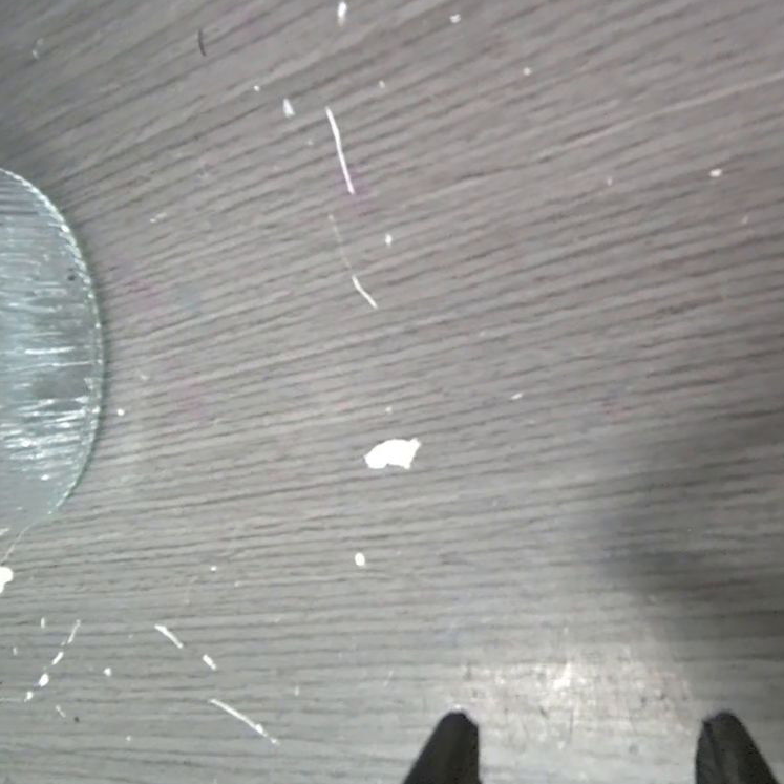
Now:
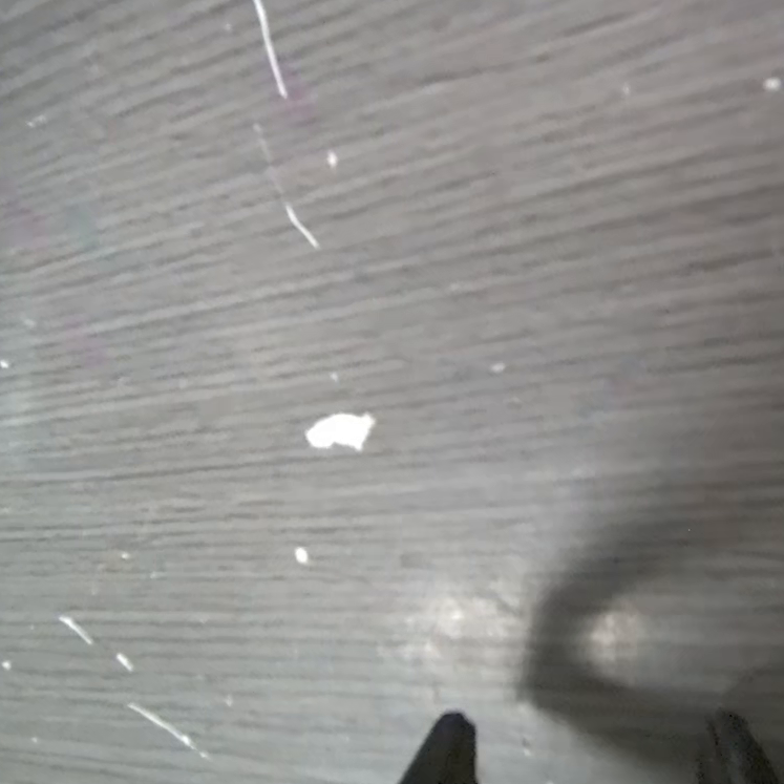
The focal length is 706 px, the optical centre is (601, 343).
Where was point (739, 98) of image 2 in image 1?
[692, 184]
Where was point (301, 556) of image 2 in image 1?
[360, 560]
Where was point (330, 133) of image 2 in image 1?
[387, 220]
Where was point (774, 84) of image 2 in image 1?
[717, 173]
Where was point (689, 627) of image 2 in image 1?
[672, 601]
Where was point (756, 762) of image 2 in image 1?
on the gripper
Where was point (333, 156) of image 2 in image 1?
[389, 237]
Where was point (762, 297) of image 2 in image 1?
[716, 332]
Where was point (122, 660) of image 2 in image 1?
[207, 660]
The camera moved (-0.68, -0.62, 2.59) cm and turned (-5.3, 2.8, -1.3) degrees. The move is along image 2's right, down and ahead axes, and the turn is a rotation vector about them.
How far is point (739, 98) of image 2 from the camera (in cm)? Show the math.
Same point in image 1: (692, 184)
Lens distortion: small, but non-square pixels can throw off triangulation
Estimated depth: about 8.4 cm
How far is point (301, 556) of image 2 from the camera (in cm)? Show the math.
Same point in image 1: (360, 560)
Lens distortion: small, but non-square pixels can throw off triangulation
Estimated depth: about 11.7 cm
